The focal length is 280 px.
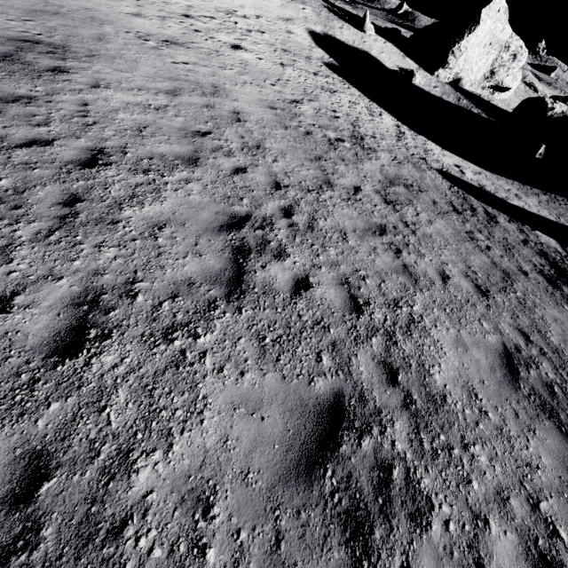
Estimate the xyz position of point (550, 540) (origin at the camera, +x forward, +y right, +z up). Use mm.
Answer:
(3154, 2962, -2854)

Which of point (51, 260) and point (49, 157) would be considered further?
point (49, 157)

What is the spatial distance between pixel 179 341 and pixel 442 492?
3522 mm

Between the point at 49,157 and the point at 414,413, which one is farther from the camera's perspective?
the point at 49,157

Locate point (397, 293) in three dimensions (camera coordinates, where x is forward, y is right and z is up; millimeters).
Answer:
(5777, 2302, -190)

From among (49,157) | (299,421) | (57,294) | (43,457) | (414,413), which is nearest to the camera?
(43,457)

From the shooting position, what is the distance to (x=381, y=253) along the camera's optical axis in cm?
681

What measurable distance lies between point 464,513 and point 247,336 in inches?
125

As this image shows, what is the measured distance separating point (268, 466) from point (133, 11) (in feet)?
62.6

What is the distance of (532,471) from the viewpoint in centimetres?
373

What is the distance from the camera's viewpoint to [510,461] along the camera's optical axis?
3.73 m

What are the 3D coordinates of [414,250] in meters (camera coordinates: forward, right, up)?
(7.51, 3.44, 0.88)

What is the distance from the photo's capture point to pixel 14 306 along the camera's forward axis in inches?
130

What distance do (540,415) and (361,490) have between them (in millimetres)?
3606

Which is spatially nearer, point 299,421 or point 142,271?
point 299,421

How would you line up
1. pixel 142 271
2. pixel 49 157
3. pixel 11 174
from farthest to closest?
pixel 49 157 > pixel 11 174 > pixel 142 271

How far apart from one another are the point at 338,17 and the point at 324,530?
40.6 metres

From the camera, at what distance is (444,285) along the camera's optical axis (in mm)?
6660

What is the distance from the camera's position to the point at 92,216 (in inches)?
183

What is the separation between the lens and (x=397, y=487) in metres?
3.10

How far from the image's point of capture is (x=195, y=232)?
205 inches

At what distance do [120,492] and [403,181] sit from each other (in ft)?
42.8

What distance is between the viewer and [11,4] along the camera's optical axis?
9.60m
